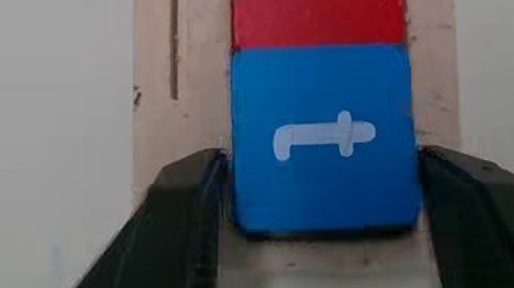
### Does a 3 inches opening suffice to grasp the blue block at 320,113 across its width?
yes

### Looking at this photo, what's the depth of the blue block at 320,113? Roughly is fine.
The depth is 0.10 meters.

